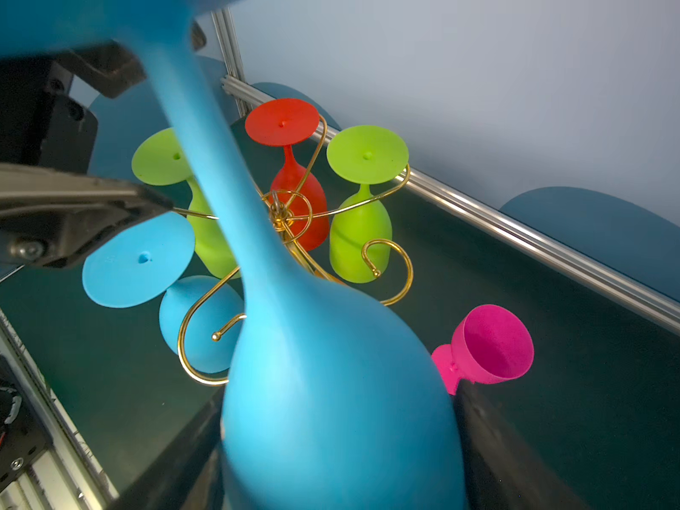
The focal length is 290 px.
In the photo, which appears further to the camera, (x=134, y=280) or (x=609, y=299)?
(x=609, y=299)

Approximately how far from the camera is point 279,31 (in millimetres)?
619

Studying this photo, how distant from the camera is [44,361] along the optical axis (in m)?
0.500

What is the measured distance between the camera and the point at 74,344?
514 millimetres

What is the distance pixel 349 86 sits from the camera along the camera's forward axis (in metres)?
0.608

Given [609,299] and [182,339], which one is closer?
[182,339]

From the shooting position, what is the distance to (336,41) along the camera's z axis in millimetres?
552

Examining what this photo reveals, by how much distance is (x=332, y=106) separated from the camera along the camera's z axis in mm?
677

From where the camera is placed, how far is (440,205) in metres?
0.637

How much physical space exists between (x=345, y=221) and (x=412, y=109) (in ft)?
1.179

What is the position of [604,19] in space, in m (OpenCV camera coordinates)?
(0.316, -0.263, 0.325)

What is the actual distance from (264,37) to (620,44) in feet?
2.188

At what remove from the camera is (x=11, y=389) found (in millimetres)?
462

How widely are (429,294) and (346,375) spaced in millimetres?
529

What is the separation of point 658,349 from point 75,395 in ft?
3.213

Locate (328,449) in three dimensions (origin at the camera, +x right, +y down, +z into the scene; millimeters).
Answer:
(-2, 39, 65)

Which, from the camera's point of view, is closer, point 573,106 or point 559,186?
point 573,106

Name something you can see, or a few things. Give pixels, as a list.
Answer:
- raised blue glass [337,398]
